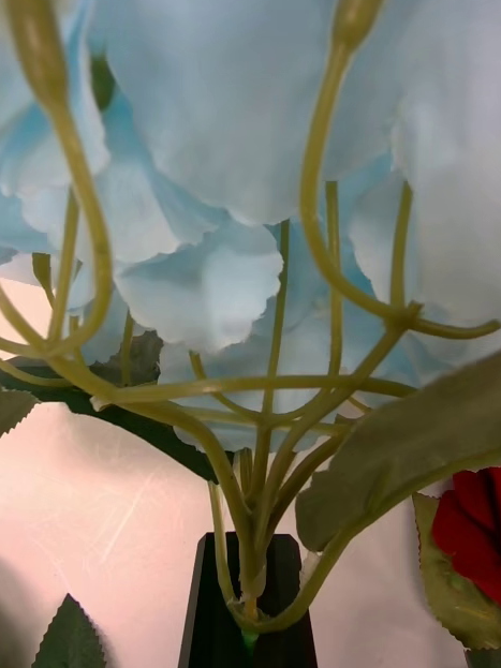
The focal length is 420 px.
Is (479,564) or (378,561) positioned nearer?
(479,564)

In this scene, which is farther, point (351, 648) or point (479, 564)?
point (351, 648)

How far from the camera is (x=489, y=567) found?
0.143m

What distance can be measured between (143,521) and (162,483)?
0.018 m

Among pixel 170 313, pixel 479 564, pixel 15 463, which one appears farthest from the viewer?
pixel 15 463

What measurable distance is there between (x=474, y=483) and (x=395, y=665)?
0.307 ft

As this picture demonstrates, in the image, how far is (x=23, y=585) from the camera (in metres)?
0.169

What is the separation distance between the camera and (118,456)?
0.168 meters

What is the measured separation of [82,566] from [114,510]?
0.027m

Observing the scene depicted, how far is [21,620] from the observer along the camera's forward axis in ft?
0.556

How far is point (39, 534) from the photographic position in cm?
16.8

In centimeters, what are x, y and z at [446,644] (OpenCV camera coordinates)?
(8.6, 13.6, 18.1)

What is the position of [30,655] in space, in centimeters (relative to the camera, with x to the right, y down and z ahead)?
(-8.9, 13.1, 16.8)

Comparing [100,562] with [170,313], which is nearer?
[170,313]

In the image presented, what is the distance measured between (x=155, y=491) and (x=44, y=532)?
0.156 ft

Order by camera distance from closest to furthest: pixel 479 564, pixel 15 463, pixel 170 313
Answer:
pixel 170 313 → pixel 479 564 → pixel 15 463

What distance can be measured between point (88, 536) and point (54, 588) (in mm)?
26

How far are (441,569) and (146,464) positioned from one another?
12.5cm

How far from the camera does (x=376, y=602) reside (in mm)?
178

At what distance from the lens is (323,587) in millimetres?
176

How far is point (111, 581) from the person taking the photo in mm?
171

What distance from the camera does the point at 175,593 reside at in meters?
0.173

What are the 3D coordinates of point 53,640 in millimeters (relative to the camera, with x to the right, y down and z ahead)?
(-80, 124, 167)
